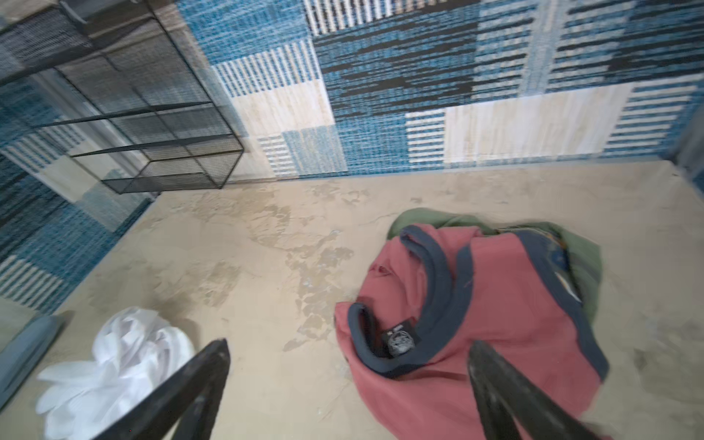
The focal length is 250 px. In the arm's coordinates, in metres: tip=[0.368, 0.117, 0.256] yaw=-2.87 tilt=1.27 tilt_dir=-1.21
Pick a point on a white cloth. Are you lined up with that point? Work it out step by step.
White cloth: pixel (143, 349)
Going straight down, the gripper lands at: (396, 424)
Offset right in the image ≈ -0.354 m
Offset up in the image ≈ 0.098 m
Image right, in the arm's axes = (cos(yaw), sin(yaw)) = (cos(-2.87), sin(-2.87)) = (-0.963, -0.268)
Image up, in the arm's axes = (-sin(yaw), cos(yaw)) = (0.268, -0.963)
Move = offset right × image right + offset up × image up = -0.354 × (-0.963, -0.268) + 0.098 × (0.268, -0.963) = (0.367, 0.000) m
Target = tip + move = (0.368, 0.117) + (0.367, 0.000) = (0.735, 0.117) m
Distance to move = √(0.367² + 0.000²) = 0.367 m
Lined up (within 0.02 m)? 0.367 ≥ 0.02, so no
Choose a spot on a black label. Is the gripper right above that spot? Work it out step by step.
Black label: pixel (399, 338)
Going straight down, the gripper lands at: (396, 424)
Offset right in the image ≈ 0.012 m
Offset up in the image ≈ 0.066 m
Image right, in the arm's axes = (cos(yaw), sin(yaw)) = (cos(-2.87), sin(-2.87)) = (-0.963, -0.268)
Image up, in the arm's axes = (-sin(yaw), cos(yaw)) = (0.268, -0.963)
Move = offset right × image right + offset up × image up = 0.012 × (-0.963, -0.268) + 0.066 × (0.268, -0.963) = (0.006, -0.067) m
Target = tip + move = (0.368, 0.117) + (0.006, -0.067) = (0.374, 0.050) m
Distance to move = √(0.006² + (-0.067)²) = 0.067 m
Lined up (within 0.02 m)? 0.067 ≥ 0.02, so no
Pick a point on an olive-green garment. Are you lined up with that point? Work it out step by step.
Olive-green garment: pixel (583, 252)
Going straight down, the gripper lands at: (396, 424)
Offset right in the image ≈ 0.227 m
Offset up in the image ≈ 0.137 m
Image right, in the arm's axes = (cos(yaw), sin(yaw)) = (cos(-2.87), sin(-2.87)) = (-0.963, -0.268)
Image up, in the arm's axes = (-sin(yaw), cos(yaw)) = (0.268, -0.963)
Move = offset right × image right + offset up × image up = 0.227 × (-0.963, -0.268) + 0.137 × (0.268, -0.963) = (-0.182, -0.193) m
Target = tip + move = (0.368, 0.117) + (-0.182, -0.193) = (0.186, -0.076) m
Distance to move = √((-0.182)² + (-0.193)²) = 0.265 m
Lined up (within 0.02 m)? 0.265 ≥ 0.02, so no
